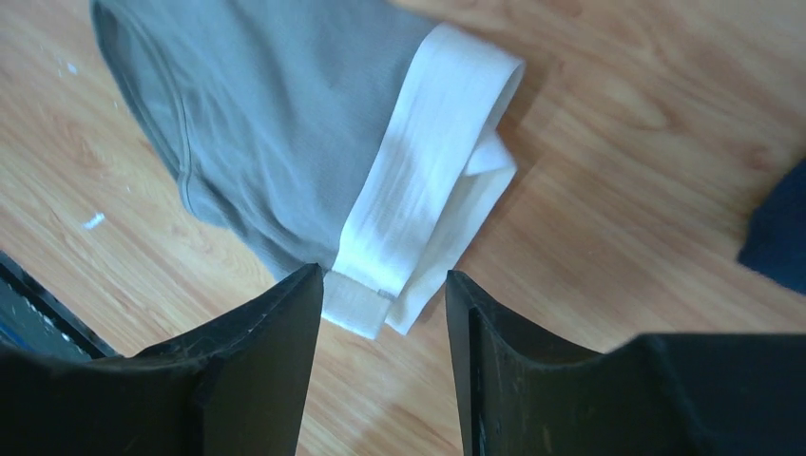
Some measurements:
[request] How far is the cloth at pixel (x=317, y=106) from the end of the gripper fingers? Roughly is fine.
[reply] approx 0.07 metres
